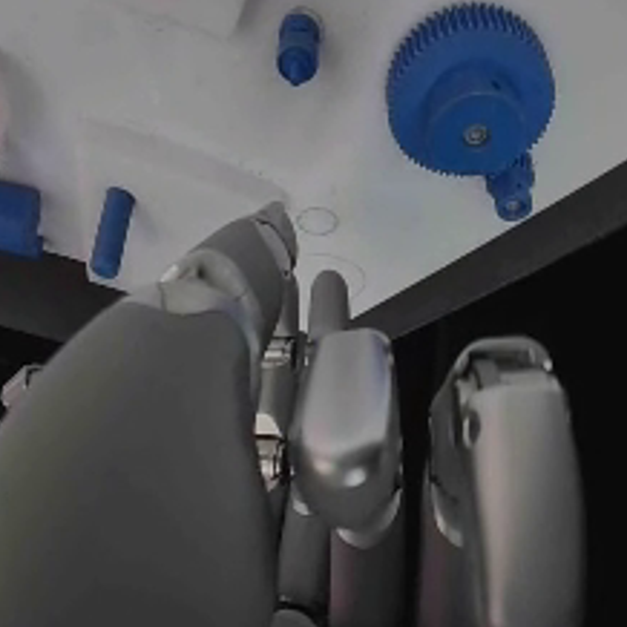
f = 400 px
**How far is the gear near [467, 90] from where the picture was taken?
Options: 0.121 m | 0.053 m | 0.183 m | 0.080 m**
0.121 m

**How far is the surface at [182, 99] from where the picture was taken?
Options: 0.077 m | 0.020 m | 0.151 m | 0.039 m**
0.151 m

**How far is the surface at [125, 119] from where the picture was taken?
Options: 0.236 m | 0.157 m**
0.157 m

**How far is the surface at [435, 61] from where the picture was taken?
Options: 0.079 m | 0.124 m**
0.124 m

